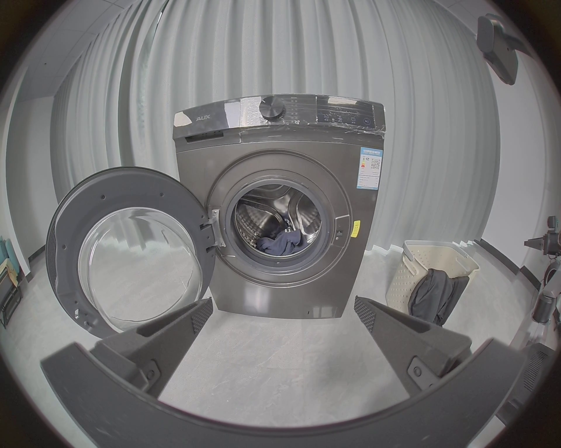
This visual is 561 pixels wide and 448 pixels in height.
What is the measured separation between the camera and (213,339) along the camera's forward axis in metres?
0.525

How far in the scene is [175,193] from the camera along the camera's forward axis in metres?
0.316

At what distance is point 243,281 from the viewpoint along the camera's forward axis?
1.791ft

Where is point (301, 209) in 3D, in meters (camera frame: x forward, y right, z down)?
(0.717, 0.099, -0.066)

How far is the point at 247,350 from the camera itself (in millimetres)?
497

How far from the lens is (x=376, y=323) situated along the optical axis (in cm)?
6.9

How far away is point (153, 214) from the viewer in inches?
11.04

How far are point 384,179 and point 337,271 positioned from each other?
2.565ft

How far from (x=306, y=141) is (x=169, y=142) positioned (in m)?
1.065

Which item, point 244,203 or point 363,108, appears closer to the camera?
point 363,108

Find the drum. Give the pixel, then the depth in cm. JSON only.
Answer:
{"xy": [260, 219], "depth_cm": 79.0}

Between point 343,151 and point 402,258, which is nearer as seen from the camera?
point 343,151

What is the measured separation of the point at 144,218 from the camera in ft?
0.871

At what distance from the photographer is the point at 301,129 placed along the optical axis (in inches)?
12.89

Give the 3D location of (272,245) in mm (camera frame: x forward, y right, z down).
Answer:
(650, -34, 96)

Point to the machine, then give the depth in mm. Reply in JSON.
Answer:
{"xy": [280, 300], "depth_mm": 574}

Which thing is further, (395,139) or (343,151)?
(395,139)

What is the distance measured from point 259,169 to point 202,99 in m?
0.853

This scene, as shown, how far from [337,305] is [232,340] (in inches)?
18.80
